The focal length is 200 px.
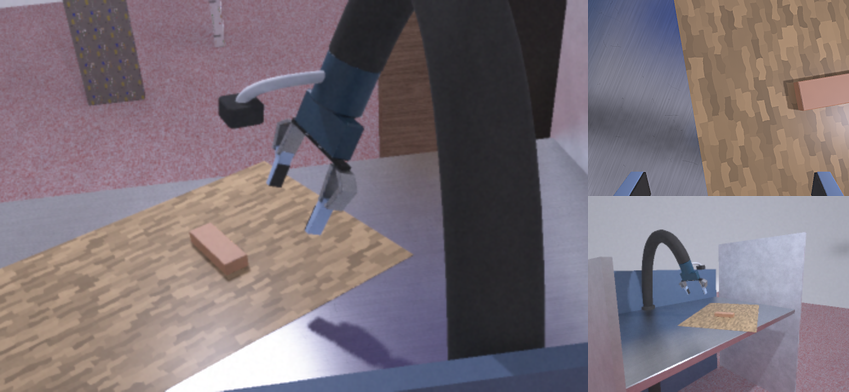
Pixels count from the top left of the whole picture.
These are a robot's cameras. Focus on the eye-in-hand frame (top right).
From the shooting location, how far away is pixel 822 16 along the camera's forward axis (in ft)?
0.850

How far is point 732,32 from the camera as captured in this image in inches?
10.47

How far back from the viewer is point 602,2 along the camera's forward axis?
27.8 cm

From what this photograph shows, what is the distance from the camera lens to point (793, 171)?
0.260m

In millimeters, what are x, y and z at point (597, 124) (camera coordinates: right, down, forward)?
(-150, 32, 276)

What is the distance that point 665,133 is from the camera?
0.889ft

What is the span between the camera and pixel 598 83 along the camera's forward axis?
0.276 metres

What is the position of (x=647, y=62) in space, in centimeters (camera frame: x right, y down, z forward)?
(-9.2, -4.7, 27.3)

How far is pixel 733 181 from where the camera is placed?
0.264m

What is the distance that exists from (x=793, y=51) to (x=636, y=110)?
0.219 meters

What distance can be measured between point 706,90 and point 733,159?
0.094 m

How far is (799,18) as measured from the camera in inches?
10.27

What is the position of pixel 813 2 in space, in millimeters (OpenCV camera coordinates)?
(132, -133, 260)

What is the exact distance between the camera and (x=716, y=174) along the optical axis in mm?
266
